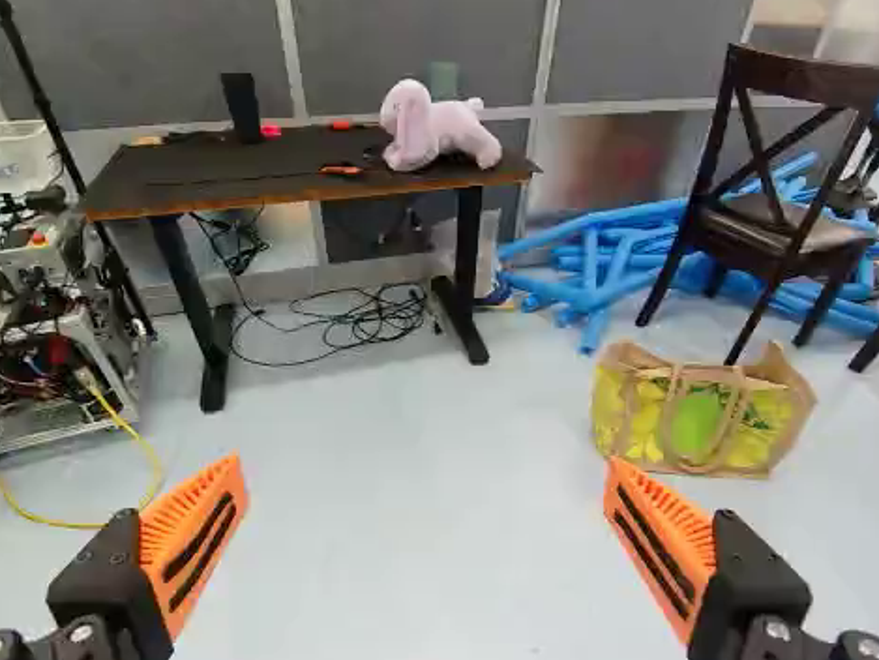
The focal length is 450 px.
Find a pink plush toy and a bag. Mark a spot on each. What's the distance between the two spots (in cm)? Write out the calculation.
Pink plush toy: at (435, 128), depth ≈ 109.4 cm
Bag: at (703, 409), depth ≈ 118.0 cm
Gap in the image plane ≈ 99.2 cm
Depth gap = 118.0 − 109.4 = 8.6 cm
Distance = √(gap in the image plane² + depth gap²) = √(99.2² + 8.6²) = 99.6 cm
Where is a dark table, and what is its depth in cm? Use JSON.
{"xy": [259, 173], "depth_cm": 110.9}
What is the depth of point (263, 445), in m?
1.28
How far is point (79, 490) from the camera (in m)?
1.15
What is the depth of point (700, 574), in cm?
12.0
